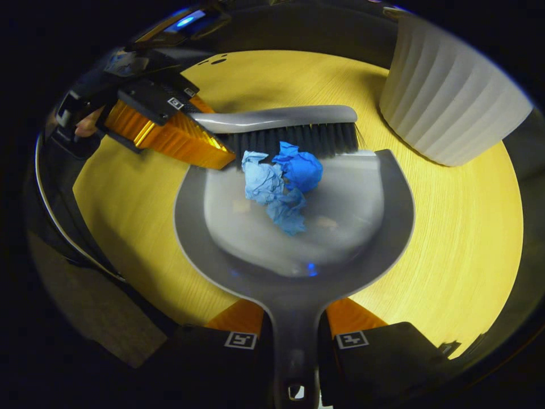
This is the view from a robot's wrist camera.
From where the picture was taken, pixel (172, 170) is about 21.6 cm away.
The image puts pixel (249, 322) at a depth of 8.5 cm.
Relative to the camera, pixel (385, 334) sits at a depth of 5.1 cm.
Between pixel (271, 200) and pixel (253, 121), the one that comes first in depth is pixel (253, 121).
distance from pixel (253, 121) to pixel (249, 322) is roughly 17.0 cm
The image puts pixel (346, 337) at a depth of 5.8 cm.
